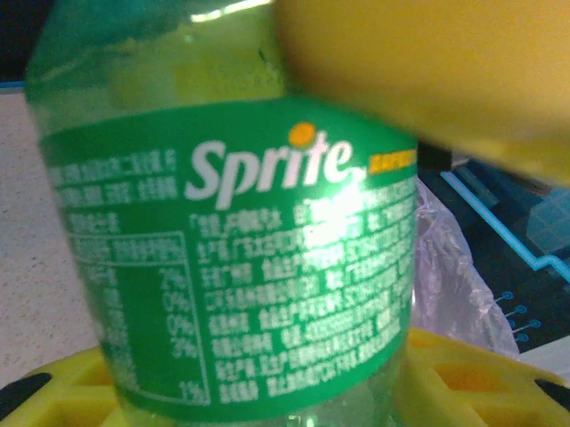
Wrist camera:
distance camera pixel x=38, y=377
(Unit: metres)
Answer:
0.062 metres
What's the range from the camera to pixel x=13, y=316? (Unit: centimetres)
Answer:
34.7 centimetres
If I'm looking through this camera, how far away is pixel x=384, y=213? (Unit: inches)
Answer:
2.3 inches
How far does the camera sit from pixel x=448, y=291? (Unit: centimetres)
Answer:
30.0 centimetres
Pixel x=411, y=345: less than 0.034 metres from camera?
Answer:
nope
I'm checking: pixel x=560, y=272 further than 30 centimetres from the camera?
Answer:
yep
